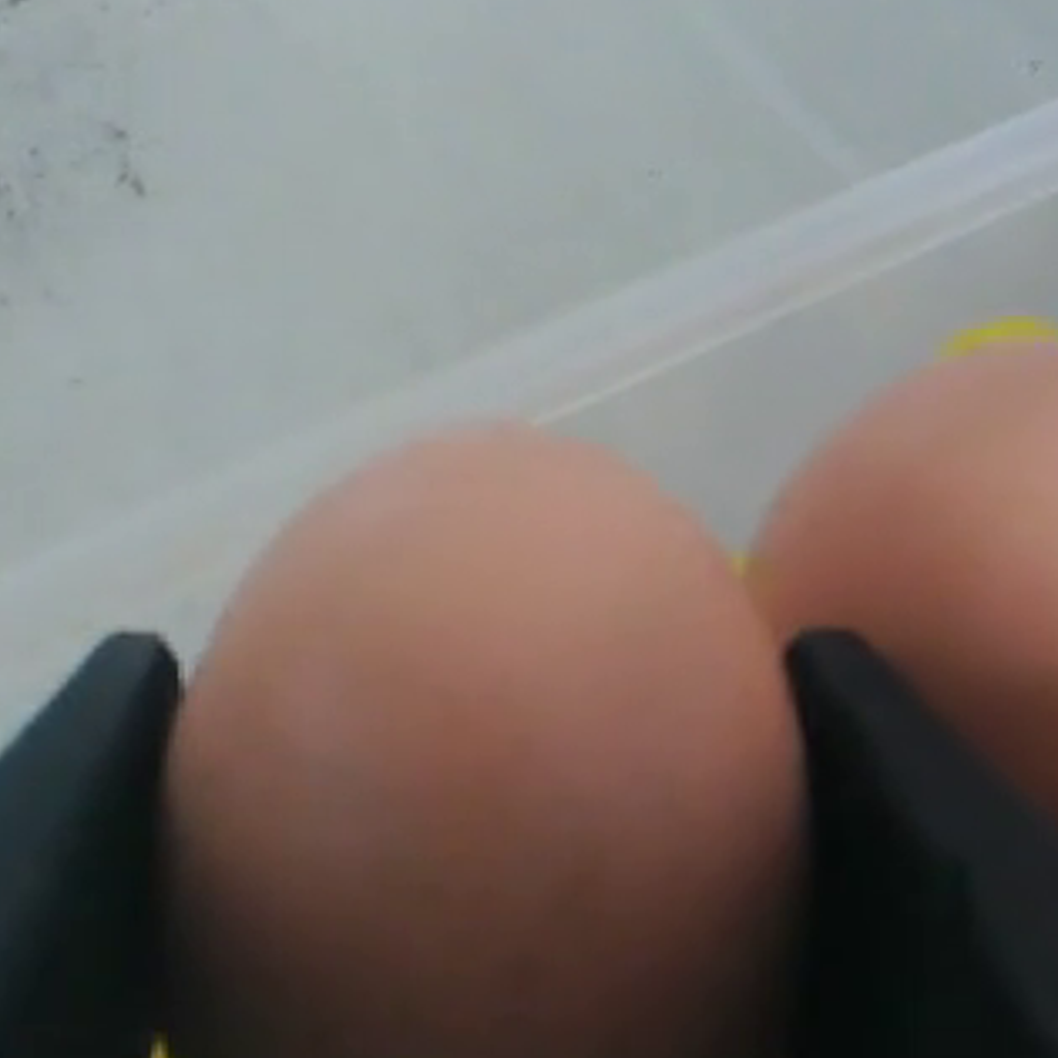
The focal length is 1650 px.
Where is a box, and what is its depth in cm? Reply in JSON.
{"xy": [68, 55], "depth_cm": 27.1}
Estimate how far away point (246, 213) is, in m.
0.243
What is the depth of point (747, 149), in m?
0.243
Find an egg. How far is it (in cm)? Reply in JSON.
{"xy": [485, 784], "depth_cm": 9.0}
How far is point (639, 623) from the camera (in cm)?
9.7
